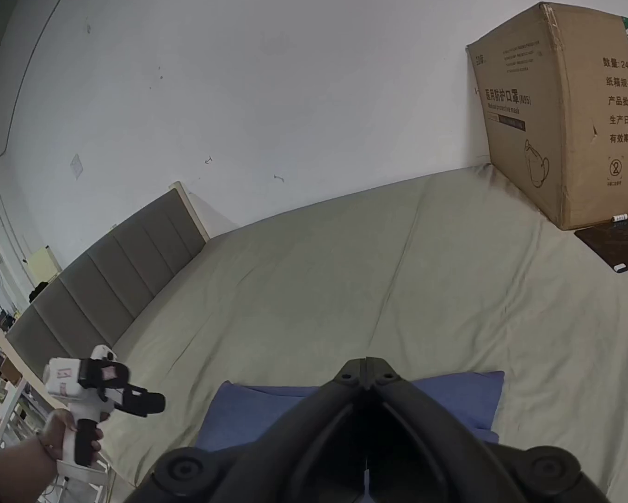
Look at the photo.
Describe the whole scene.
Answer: A bed with a plain greyish-green sheet and a padded grey headboard stands against a pale wall. A blue cloth lies on the bed beneath a black gripper, and a large cardboard box sits at the right. On the left, a hand holds a white and black handheld device.
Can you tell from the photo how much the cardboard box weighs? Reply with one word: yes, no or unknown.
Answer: Unknown
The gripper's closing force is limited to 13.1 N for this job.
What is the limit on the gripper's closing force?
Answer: The gripper's closing force is limited to 13.1 N.
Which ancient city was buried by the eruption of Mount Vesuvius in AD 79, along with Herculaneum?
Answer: Pompeii was buried by that eruption along with Herculaneum.
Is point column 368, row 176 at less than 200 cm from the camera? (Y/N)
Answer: Y
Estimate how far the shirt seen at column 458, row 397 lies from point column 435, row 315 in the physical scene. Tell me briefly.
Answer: About 16.1 cm, straight-line.
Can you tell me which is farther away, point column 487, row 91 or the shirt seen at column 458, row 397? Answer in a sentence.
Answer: Point column 487, row 91 sits farther back.
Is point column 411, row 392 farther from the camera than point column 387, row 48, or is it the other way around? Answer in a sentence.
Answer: The more distant is point column 387, row 48.
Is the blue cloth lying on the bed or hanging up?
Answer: The blue cloth is lying on the bed.
